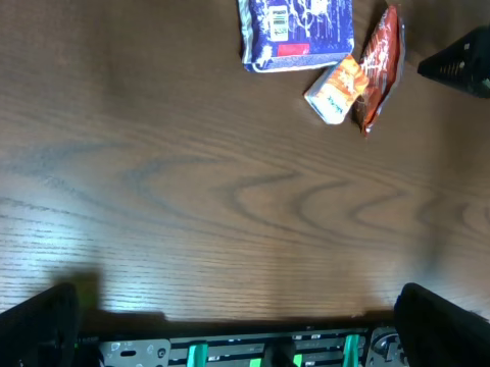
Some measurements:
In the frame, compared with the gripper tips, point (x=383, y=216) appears higher.
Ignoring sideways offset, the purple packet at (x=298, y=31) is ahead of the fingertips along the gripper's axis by 0.31 meters.
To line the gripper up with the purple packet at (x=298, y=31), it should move 0.07 meters right and 0.06 meters up.
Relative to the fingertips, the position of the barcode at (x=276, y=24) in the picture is higher.
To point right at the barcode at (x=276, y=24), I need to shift 0.04 meters right and 0.07 meters up.
